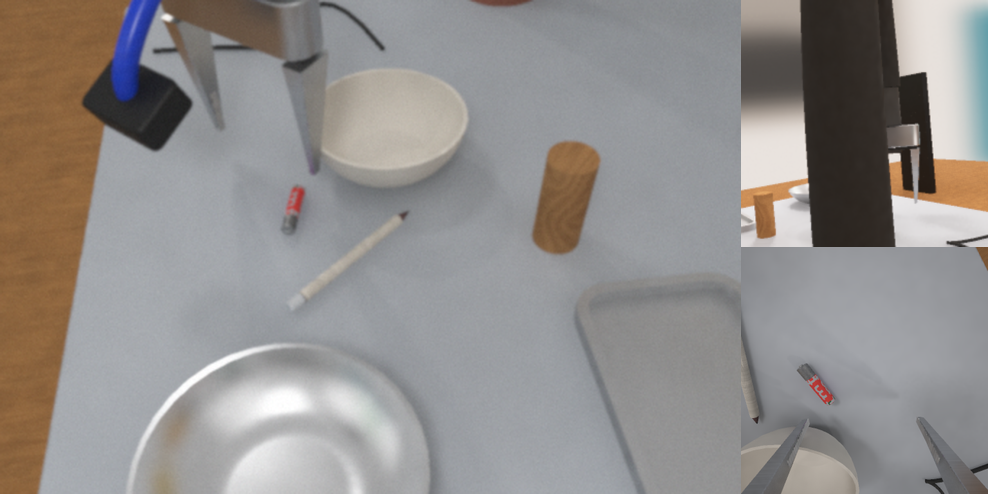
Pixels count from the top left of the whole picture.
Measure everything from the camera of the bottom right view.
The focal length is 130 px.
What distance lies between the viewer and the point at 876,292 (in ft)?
0.33

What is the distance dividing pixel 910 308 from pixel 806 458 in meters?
0.20

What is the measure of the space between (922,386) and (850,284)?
0.11 metres

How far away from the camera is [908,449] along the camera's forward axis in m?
0.17

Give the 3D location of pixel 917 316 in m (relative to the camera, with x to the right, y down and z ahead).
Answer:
(0.042, -0.043, 0.108)

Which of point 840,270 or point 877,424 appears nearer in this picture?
point 840,270

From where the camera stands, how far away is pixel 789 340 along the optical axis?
113 mm

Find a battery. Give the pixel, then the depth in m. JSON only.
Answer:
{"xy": [815, 384], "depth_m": 0.119}

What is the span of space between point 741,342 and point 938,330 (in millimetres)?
163

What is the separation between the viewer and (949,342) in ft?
0.38

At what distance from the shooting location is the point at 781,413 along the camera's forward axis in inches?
5.69

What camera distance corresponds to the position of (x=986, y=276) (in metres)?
0.10

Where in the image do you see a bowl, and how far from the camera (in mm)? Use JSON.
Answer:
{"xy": [804, 467], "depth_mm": 173}

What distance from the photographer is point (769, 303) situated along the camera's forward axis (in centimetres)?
10.1

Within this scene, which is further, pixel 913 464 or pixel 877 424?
pixel 913 464

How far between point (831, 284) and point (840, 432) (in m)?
0.15

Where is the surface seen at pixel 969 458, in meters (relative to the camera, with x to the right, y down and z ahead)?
(0.140, 0.118, 0.182)

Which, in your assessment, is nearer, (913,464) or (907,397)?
(907,397)

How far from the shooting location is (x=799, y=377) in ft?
0.42
